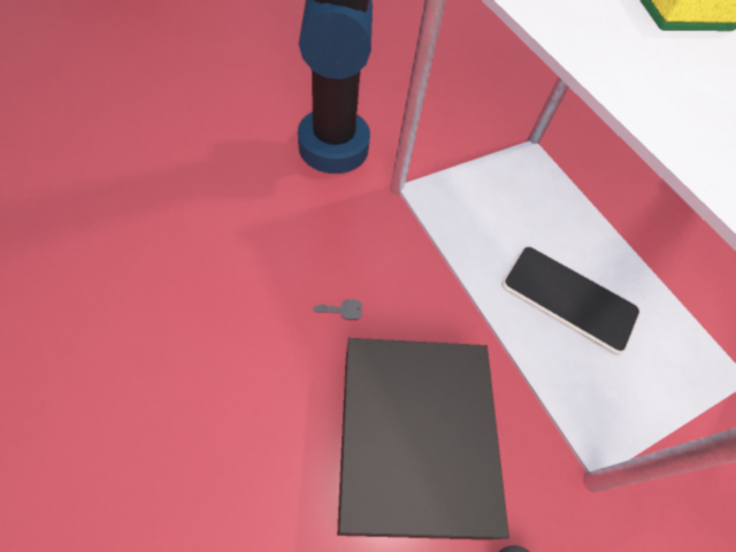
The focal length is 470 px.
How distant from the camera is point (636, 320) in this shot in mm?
521

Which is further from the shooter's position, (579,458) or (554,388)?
(554,388)

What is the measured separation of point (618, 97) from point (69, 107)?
2.170ft

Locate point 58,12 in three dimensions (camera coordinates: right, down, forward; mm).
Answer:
(-482, -410, 733)

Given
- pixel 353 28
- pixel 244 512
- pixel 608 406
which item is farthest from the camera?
pixel 608 406

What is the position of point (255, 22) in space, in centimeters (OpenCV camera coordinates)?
(-18.1, -41.0, 76.1)

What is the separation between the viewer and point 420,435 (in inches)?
15.56

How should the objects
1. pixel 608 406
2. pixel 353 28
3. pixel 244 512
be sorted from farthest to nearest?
pixel 608 406 → pixel 353 28 → pixel 244 512

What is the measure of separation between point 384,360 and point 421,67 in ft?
0.906

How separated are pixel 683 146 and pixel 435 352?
0.813 ft

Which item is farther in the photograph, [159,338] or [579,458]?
[159,338]

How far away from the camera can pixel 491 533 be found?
1.190 feet

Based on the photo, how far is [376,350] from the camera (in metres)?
0.430

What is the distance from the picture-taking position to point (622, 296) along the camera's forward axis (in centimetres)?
54.5

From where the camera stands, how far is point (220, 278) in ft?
1.710

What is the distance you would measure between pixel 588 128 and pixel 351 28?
426 millimetres

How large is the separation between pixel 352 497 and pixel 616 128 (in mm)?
319

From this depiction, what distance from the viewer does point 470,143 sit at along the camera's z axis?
0.662m

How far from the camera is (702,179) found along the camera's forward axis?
26.3cm

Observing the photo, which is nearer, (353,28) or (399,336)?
(353,28)

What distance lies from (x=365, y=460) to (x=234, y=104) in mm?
516

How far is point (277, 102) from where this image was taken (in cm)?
67.1

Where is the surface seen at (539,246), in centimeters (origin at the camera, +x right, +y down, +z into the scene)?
(20.9, -3.6, 57.2)
